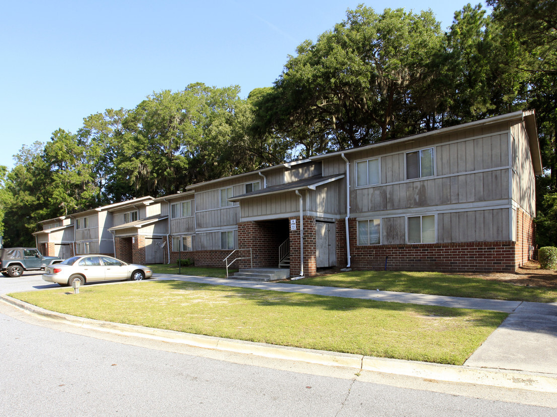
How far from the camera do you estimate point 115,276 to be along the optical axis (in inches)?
690

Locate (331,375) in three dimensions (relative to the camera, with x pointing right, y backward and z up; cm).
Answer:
(74, -515, -233)

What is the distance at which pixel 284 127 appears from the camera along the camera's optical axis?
107ft

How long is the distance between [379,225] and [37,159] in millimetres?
61046

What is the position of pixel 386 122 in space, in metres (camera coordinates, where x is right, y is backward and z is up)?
(8.64, -29.58, 6.86)

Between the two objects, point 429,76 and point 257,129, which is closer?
point 429,76

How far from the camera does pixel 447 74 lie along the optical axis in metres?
25.3

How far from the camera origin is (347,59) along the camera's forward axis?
2605cm

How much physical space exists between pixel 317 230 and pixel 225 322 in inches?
392

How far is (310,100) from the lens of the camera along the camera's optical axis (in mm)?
28182

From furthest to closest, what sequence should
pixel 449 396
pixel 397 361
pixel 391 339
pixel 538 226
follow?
pixel 538 226
pixel 391 339
pixel 397 361
pixel 449 396

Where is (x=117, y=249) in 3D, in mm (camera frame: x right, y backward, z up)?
(-14513, -33767, -3729)

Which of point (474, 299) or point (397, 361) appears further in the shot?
point (474, 299)

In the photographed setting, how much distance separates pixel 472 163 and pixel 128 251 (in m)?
29.8

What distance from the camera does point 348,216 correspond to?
18322mm

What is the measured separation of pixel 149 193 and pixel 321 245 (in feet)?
122

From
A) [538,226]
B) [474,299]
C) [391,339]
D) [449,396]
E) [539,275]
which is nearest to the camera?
[449,396]

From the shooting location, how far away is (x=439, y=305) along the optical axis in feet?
31.0

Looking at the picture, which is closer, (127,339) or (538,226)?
(127,339)

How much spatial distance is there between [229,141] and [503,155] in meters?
27.8

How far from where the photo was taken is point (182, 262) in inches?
1090

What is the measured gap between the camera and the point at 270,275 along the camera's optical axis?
16398 millimetres

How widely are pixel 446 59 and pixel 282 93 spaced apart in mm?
11986
